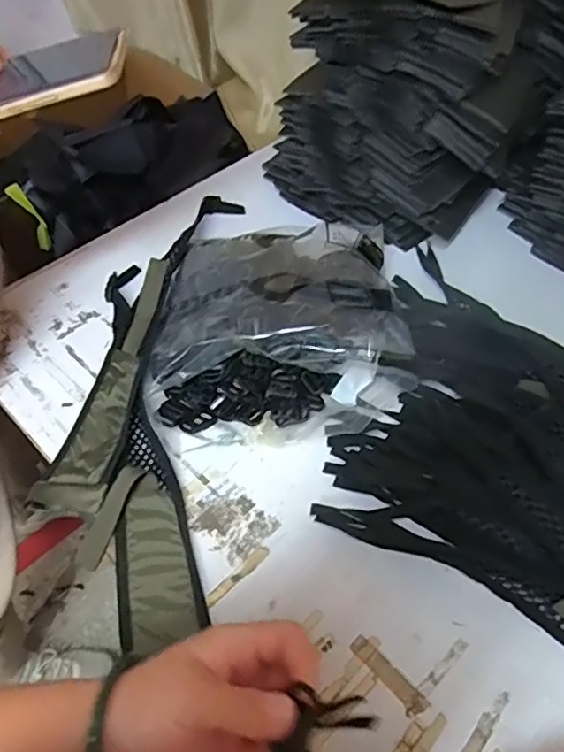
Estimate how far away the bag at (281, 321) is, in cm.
61.3
